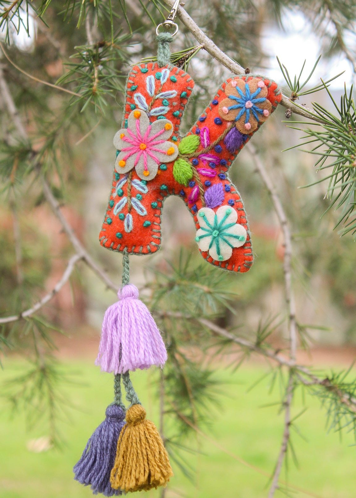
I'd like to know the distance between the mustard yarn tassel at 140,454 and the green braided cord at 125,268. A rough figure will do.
Around 0.09 metres.
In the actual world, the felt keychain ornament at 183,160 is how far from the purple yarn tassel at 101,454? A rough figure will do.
Around 0.15 metres.
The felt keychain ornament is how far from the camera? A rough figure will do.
Around 0.35 metres.
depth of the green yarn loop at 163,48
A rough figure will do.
Around 0.35 metres.
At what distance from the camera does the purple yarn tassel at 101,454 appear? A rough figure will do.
Around 0.34 metres.
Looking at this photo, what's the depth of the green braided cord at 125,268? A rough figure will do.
Around 0.36 metres.
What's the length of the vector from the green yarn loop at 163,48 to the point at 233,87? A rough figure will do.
Around 0.04 metres.
